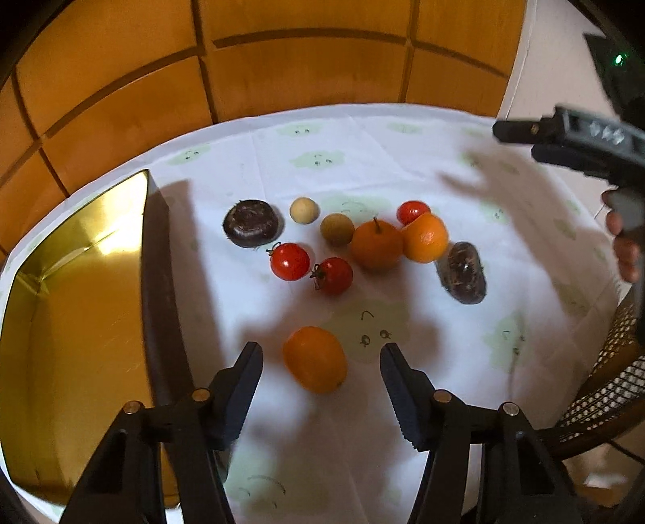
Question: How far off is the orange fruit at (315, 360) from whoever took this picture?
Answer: about 12.9 centimeters

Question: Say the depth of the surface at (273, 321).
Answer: about 16.7 centimeters

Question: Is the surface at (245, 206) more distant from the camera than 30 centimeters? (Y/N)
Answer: N

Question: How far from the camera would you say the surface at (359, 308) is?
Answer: about 17.5 centimeters

